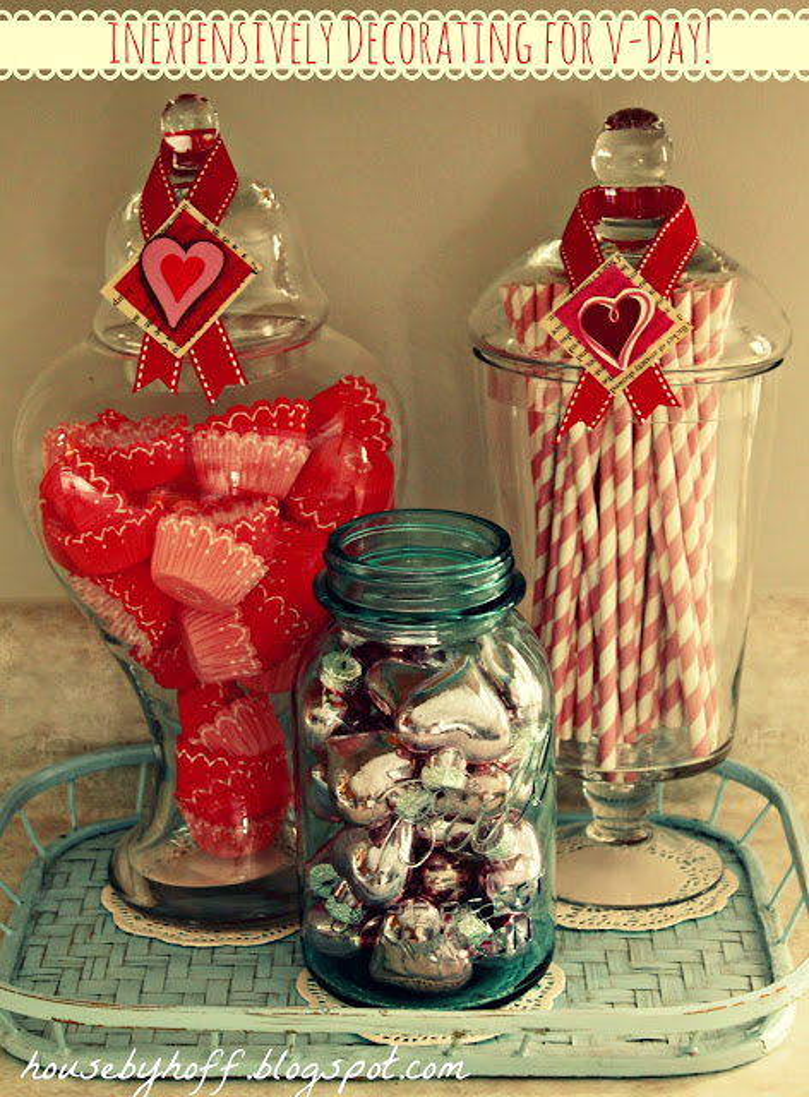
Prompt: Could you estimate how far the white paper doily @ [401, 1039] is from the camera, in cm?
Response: Around 80.4 cm.

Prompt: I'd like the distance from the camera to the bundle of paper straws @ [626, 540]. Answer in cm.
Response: Around 85.0 cm.

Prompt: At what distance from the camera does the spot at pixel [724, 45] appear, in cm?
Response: Around 88.4 cm.

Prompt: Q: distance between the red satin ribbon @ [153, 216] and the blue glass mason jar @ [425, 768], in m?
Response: Around 0.240 m.

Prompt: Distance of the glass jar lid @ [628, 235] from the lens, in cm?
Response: Around 84.7 cm.

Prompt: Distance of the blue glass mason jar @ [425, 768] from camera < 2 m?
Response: Yep.

